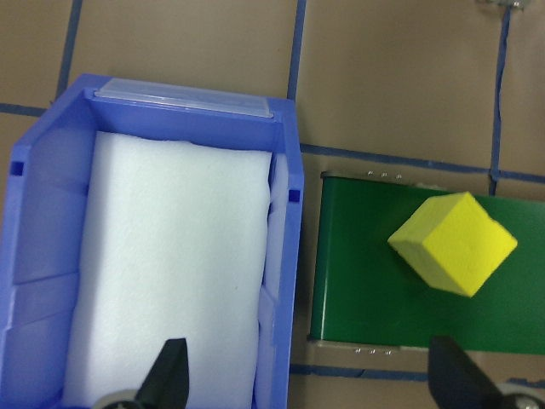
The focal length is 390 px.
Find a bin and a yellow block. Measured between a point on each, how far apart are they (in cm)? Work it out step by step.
Bin: pixel (289, 281), depth ≈ 27.8 cm
Yellow block: pixel (454, 243), depth ≈ 30.7 cm
Difference in the image plane ≈ 13.1 cm
Depth difference = 30.7 - 27.8 = 2.9 cm
Total distance = sqrt(difference in the image plane^2 + depth difference^2) = sqrt(13.1^2 + 2.9^2) = 13.4 cm
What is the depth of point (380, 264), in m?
0.356
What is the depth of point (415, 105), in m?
0.449
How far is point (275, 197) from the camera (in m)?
0.368
